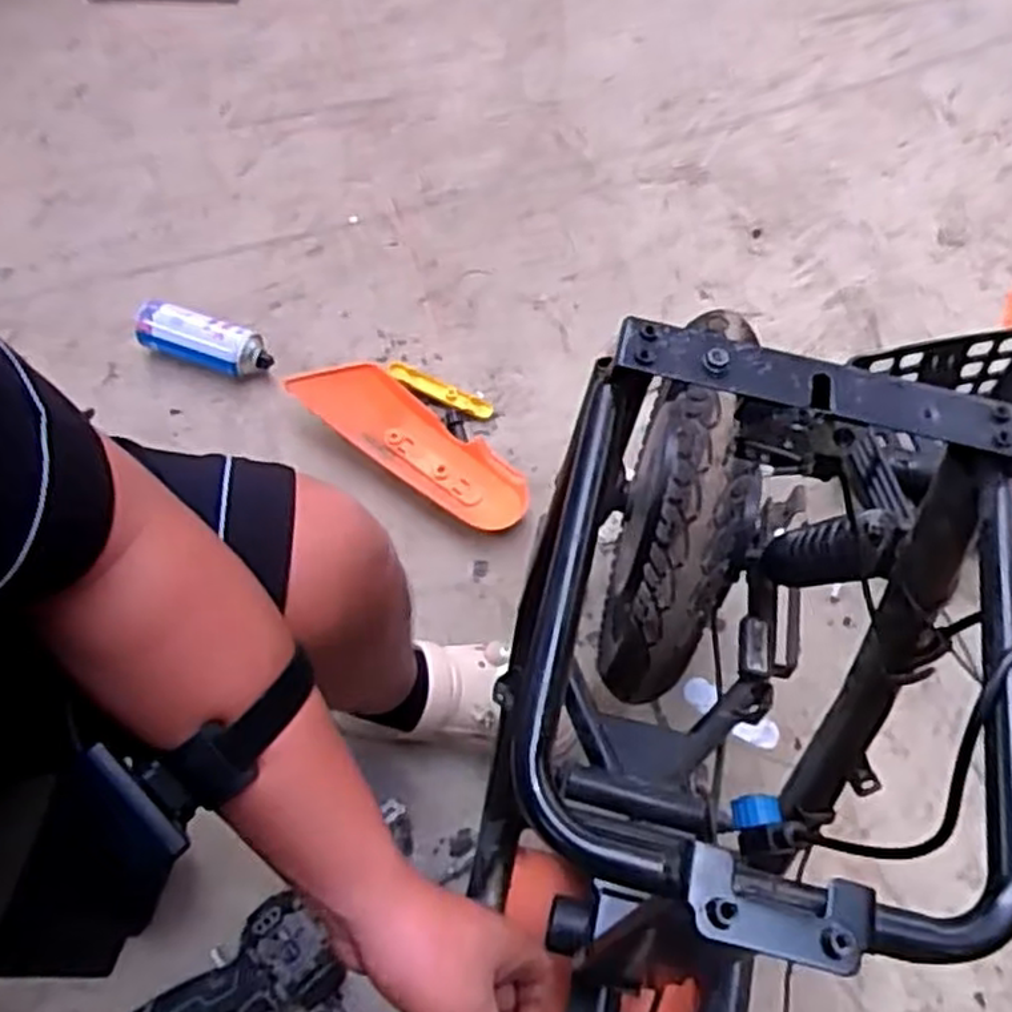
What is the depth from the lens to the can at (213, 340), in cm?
120.4
